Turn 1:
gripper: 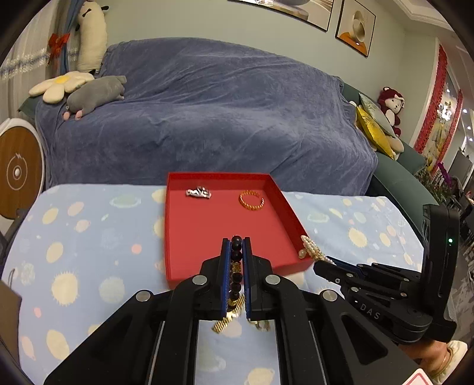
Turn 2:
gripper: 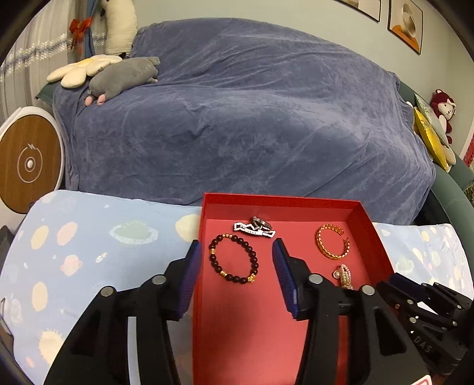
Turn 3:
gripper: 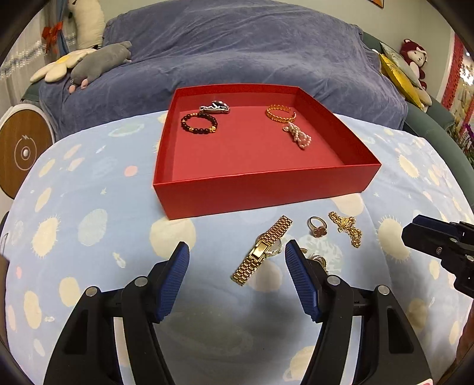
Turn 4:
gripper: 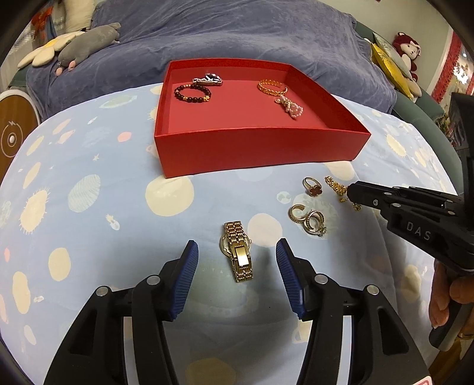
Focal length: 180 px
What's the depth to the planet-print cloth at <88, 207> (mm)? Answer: 135 mm
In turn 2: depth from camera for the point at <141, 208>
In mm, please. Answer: 251 mm
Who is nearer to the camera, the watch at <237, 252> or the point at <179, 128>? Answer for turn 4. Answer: the watch at <237, 252>
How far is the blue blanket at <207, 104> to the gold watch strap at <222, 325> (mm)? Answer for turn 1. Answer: 1073 mm
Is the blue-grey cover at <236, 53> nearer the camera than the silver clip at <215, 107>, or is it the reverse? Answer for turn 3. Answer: the silver clip
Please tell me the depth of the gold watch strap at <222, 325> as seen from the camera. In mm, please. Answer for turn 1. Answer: 211 mm
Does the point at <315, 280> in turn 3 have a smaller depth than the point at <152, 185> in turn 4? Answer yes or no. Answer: yes
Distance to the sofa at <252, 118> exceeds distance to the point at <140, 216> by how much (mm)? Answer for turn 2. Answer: 367 mm
